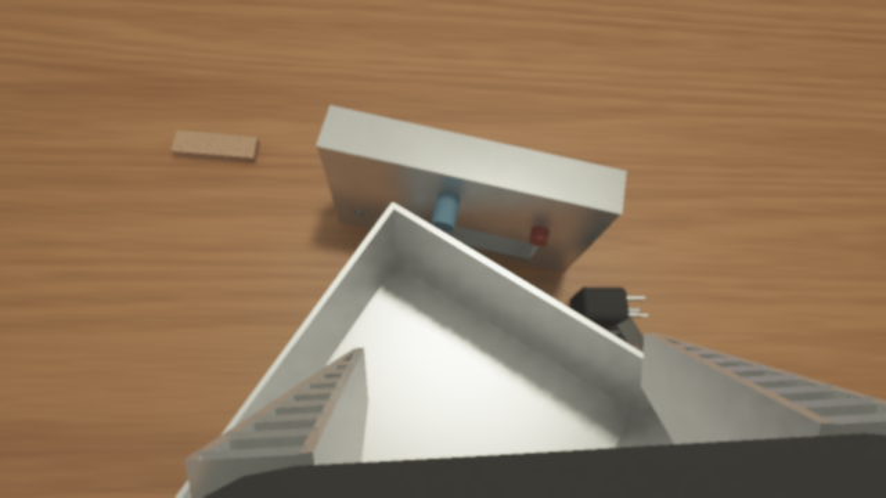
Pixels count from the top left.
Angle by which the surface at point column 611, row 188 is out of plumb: 90°
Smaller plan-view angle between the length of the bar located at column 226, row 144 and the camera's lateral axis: 3°
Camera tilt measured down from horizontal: 70°
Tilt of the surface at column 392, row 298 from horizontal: 0°
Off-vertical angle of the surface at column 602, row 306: 89°
